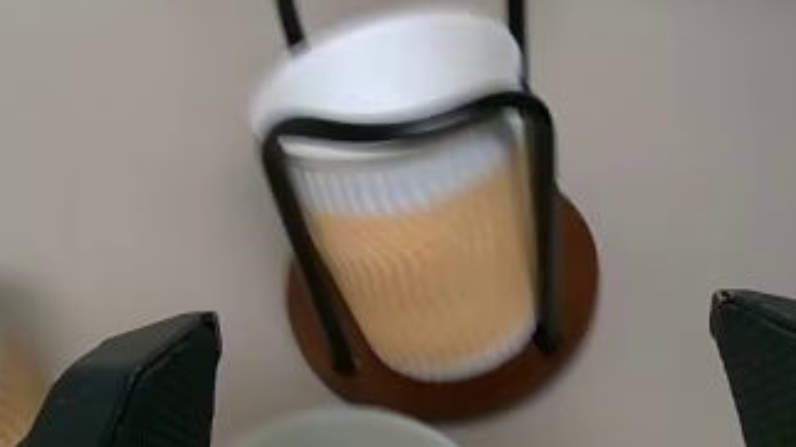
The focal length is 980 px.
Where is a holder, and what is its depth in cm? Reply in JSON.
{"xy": [347, 366], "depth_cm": 28.5}
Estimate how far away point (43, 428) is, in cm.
7.4
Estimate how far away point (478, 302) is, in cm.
25.1
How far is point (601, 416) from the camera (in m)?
0.29
